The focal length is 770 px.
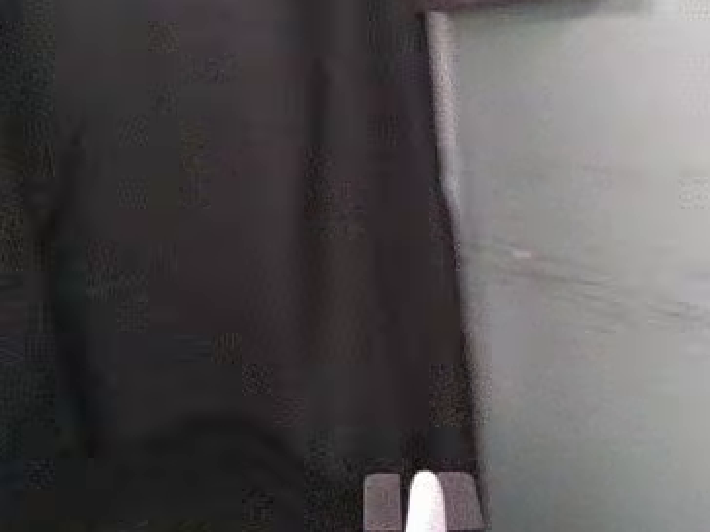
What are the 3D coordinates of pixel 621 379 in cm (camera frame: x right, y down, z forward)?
(29.3, 12.4, 85.0)

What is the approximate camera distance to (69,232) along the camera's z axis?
86.1 cm

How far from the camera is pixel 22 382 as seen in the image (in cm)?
87.3

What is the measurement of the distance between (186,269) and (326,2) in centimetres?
36.3

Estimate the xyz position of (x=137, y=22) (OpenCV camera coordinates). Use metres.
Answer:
(-0.241, -0.270, 0.835)

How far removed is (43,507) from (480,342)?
1.806ft

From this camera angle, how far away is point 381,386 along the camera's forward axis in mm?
1035

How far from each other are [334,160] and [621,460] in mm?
484

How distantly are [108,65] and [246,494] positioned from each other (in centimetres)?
48.5

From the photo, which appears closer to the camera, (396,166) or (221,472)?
(221,472)

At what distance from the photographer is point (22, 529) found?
0.803 m

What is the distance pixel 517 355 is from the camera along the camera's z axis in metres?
0.968

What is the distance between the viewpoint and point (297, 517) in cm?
76.5

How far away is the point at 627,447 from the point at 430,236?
0.332 m

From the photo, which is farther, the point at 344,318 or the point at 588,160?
the point at 344,318

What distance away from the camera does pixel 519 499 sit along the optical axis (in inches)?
40.63

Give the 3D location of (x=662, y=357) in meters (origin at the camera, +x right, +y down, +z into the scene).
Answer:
(0.319, 0.095, 0.801)

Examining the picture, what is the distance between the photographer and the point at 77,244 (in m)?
0.869

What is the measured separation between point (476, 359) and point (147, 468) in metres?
0.432

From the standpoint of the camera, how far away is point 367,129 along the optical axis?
938mm

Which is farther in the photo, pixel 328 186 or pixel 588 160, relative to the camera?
pixel 328 186

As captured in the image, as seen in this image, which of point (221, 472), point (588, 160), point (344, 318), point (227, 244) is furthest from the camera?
point (344, 318)

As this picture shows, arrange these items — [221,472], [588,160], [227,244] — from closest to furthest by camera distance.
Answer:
[588,160] < [221,472] < [227,244]
